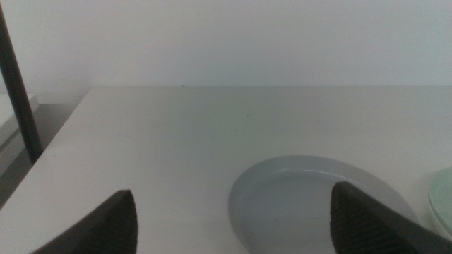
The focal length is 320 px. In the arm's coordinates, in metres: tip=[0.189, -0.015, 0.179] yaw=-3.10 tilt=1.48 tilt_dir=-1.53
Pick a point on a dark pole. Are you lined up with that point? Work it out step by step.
Dark pole: at (8, 62)
Where the gripper would land if lowered vertically: below the image
Offset right in the image ~ -0.245 m
Offset up in the image ~ 0.264 m
Image right, in the arm's axes = (cos(yaw), sin(yaw)) = (cos(-3.10), sin(-3.10)) = (-0.999, -0.042)
Image up, in the arm's axes = (-sin(yaw), cos(yaw)) = (0.042, -0.999)
Move = offset right * image right + offset up * image up = -0.245 * (-0.999, -0.042) + 0.264 * (0.042, -0.999) = (0.256, -0.253) m
Goal = tip + move = (0.189, -0.015) + (0.256, -0.253) = (0.445, -0.268) m
Distance to move = sqrt(0.256**2 + (-0.253)**2) = 0.360 m
Lined up (within 0.02 m)? 0.360 >= 0.02, so no
